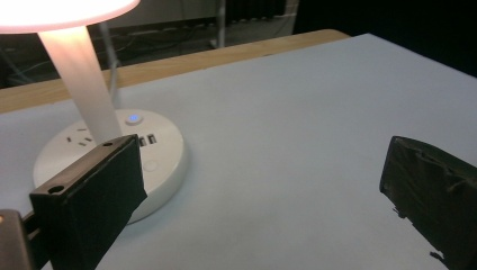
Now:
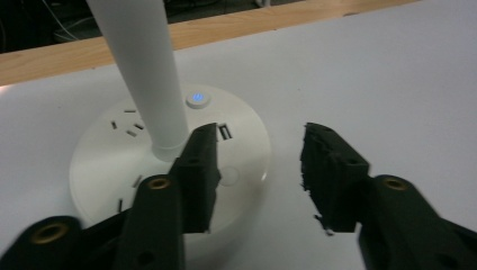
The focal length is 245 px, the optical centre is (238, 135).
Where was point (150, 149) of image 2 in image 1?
hidden
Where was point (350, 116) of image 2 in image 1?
[252, 127]
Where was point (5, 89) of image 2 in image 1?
out of view
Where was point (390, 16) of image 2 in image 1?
[293, 56]
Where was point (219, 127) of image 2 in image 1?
[148, 136]
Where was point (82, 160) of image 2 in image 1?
[43, 163]
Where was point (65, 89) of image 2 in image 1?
[27, 120]
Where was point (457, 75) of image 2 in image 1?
[331, 96]
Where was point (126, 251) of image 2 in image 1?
on the gripper
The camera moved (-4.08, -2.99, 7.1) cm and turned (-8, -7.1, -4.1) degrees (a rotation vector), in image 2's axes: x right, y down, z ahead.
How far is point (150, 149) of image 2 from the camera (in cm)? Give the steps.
In image 1: hidden, so can't triangulate
Depth by eye ≈ 14.3 cm
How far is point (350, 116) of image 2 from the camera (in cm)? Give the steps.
In image 1: (252, 127)
Lens distortion: small
Corrected for the turn = (252, 127) rotated by (8, 7.1, 4.1) degrees = (285, 94)
Disparity in x = 285 - 350 = -65 px
Pixels from centre = 285 - 238 = 47 px
Depth = (focal length × move right - pixels from centre × move ahead) / disparity = (245 × (-4.08) - 47 × 7.1) / (-65) = (-999.6 - 333.7) / (-65) = -1333.3 / (-65) = 20.5 cm
